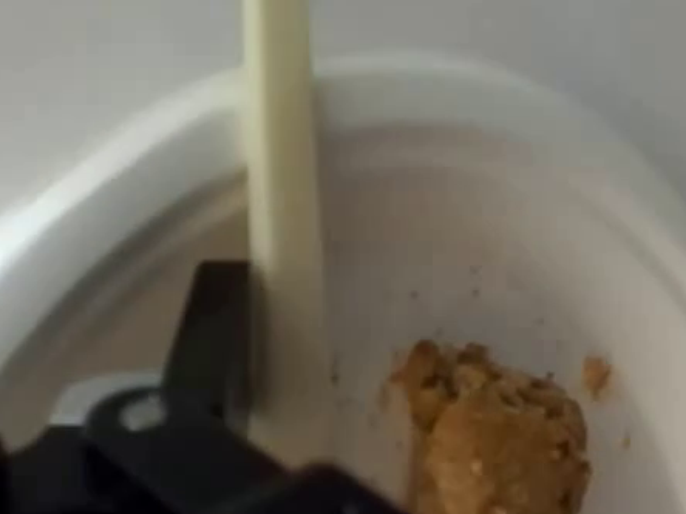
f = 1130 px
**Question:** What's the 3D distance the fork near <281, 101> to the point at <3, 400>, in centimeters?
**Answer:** about 6 cm

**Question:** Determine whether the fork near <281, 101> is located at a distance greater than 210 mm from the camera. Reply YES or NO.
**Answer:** NO

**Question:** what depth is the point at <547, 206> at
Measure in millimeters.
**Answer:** about 207 mm

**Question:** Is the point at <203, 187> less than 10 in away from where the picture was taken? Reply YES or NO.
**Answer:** YES

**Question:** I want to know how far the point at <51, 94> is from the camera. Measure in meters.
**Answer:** about 0.16 m

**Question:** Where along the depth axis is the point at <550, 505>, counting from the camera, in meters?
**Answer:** about 0.20 m

